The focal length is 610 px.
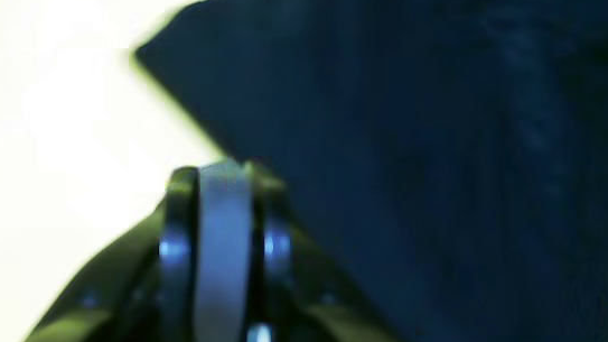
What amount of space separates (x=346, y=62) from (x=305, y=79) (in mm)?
22

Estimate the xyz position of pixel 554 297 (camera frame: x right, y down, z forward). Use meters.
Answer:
(0.099, 0.052, 0.258)

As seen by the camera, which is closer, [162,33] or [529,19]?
[162,33]

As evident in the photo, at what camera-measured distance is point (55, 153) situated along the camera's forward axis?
0.188m

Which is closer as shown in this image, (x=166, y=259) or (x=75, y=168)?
(x=166, y=259)

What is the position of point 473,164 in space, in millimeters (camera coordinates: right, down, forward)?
(68, -2, 266)

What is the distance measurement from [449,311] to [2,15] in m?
0.189

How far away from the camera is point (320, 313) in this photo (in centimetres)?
8.4

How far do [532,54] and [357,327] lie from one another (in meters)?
0.257

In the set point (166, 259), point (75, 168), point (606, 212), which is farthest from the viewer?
point (606, 212)

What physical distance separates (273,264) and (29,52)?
0.144 metres

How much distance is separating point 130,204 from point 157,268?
0.104m

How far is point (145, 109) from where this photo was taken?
208 millimetres

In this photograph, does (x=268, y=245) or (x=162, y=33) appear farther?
(x=162, y=33)

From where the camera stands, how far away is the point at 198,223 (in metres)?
0.097

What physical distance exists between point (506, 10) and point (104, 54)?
0.641 feet

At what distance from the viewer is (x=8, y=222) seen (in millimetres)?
172

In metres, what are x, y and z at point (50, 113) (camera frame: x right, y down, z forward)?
(-0.083, -0.019, 0.192)

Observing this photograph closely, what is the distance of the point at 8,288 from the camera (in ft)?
0.542

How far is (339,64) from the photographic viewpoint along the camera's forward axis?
256mm

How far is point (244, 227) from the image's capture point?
0.320 feet

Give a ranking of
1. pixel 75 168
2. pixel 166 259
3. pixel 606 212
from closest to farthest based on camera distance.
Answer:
pixel 166 259, pixel 75 168, pixel 606 212

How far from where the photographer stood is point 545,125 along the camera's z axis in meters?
0.293
